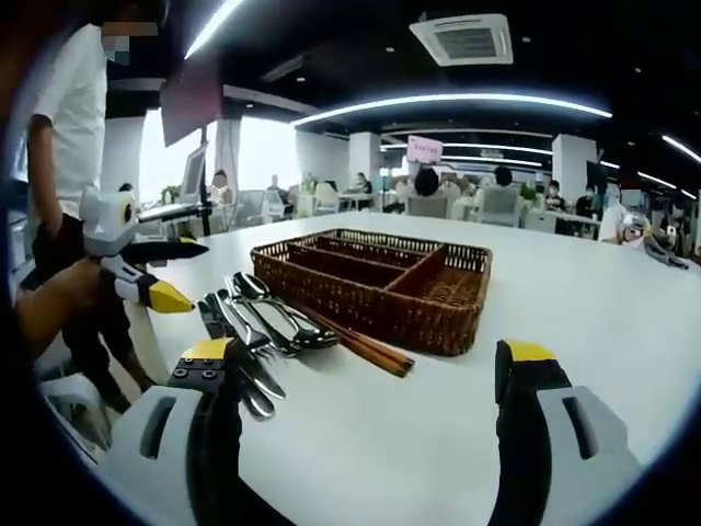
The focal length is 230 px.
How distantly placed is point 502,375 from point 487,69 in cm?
335.2

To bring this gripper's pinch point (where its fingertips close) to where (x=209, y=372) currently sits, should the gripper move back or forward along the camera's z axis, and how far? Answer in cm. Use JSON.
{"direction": "back", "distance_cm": 6.3}

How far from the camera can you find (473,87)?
2595 mm

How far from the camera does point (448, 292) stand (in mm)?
323

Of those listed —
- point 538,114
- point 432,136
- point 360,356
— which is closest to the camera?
point 360,356

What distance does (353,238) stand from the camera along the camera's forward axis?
0.538 m

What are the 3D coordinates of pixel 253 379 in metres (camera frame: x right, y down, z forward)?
(-0.094, 0.117, 0.158)

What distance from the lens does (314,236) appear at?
48.5 centimetres

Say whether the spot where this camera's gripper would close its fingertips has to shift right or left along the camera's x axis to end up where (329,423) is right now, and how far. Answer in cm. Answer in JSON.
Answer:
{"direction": "left", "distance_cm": 3.5}

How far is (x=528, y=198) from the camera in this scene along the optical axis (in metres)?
2.359

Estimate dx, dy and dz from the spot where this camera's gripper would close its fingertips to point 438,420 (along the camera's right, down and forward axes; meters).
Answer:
(0.045, 0.075, 0.000)

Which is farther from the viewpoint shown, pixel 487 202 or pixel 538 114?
pixel 538 114

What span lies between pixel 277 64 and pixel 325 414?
4.012 m

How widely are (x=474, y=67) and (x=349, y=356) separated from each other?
3.348 m

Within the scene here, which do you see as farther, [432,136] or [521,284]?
[432,136]

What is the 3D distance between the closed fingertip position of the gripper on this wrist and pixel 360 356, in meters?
0.091

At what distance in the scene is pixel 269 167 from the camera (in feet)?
15.103

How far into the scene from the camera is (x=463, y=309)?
184 millimetres

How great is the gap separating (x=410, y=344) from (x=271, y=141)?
537.8cm

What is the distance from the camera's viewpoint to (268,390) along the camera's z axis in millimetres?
150

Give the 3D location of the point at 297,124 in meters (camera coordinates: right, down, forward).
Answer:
(-1.615, -2.947, 4.999)

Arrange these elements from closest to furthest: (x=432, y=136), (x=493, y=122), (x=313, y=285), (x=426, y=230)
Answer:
(x=313, y=285)
(x=426, y=230)
(x=493, y=122)
(x=432, y=136)

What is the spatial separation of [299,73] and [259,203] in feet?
7.539

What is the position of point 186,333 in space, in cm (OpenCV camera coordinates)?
(-20.8, 10.6, 19.9)

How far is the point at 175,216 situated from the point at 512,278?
106.7 cm

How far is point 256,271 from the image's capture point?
34.5 cm

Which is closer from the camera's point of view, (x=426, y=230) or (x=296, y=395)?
(x=296, y=395)
